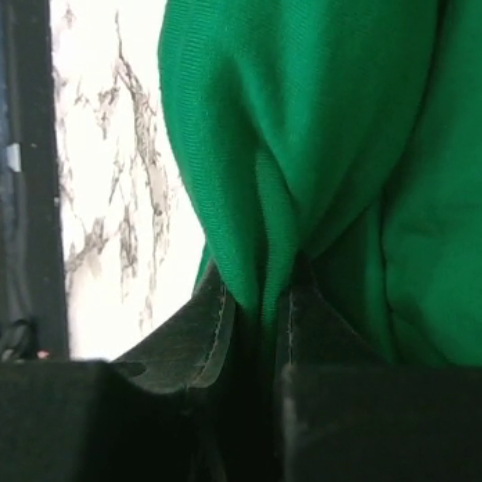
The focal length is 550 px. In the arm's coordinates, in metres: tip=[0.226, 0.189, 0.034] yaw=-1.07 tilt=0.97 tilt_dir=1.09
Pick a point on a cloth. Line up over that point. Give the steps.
Cloth: at (301, 97)
Going straight down, the gripper lands at: (306, 256)
Gap right in the image ~ 0.035 m
Gap up in the image ~ 0.043 m
Image right, in the arm's axes = (cos(yaw), sin(yaw)) = (cos(-1.07), sin(-1.07)) = (0.480, -0.877)
Image up, in the arm's axes = (-sin(yaw), cos(yaw)) = (0.877, 0.480)
Move = gap right * image right + gap up * image up = 0.035 * (0.480, -0.877) + 0.043 * (0.877, 0.480) = (0.055, -0.010) m
Target = tip + move = (0.226, 0.189) + (0.055, -0.010) = (0.281, 0.179) m
Distance to move = sqrt(0.055**2 + (-0.010)**2) = 0.056 m
Already lined up (within 0.02 m)? 0.056 >= 0.02, so no
